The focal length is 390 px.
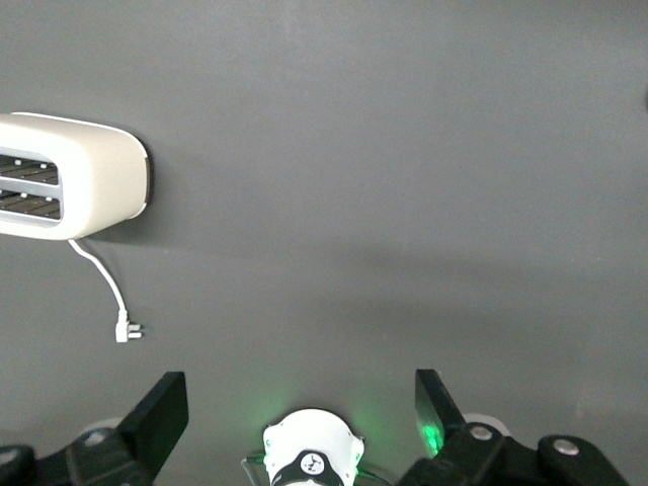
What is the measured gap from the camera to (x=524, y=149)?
0.560m

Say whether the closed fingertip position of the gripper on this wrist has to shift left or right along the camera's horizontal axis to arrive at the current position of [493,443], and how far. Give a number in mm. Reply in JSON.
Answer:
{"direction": "right", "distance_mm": 54}

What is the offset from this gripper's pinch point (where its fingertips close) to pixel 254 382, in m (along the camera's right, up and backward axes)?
(-0.121, -0.181, -0.543)

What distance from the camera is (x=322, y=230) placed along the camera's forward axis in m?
0.613

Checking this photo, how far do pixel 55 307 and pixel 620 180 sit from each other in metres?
0.932

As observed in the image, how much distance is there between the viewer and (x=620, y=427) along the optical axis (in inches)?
27.24

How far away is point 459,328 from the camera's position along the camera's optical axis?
0.652 metres

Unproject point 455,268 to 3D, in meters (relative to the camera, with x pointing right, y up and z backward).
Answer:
(0.202, -0.034, -0.620)

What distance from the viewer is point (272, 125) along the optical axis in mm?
569

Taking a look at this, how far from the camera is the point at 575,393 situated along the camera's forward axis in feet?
2.219

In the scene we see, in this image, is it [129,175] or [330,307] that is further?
[330,307]

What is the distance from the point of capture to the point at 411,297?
0.639 metres

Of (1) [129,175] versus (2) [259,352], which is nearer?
(1) [129,175]

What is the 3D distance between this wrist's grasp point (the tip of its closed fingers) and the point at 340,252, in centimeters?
46.3

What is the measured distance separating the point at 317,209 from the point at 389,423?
1.377 feet

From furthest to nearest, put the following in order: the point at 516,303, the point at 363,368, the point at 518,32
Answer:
the point at 363,368 > the point at 516,303 > the point at 518,32

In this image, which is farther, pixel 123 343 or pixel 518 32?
pixel 123 343

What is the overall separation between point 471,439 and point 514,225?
1.822 ft

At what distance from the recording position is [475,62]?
52.9 cm

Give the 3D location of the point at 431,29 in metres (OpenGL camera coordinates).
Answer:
(0.140, 0.290, -0.520)

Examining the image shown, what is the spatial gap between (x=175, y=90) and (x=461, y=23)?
1.328 feet

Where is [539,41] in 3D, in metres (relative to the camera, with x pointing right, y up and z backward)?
(0.282, 0.274, -0.517)

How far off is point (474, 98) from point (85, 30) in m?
0.551

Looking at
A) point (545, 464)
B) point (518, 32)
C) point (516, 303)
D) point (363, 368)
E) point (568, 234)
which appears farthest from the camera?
point (363, 368)

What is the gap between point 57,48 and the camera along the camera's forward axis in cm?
55.3

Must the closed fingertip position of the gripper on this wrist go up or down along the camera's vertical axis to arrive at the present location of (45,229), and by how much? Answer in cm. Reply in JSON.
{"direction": "up", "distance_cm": 8.4}

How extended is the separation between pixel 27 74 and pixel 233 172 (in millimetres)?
324
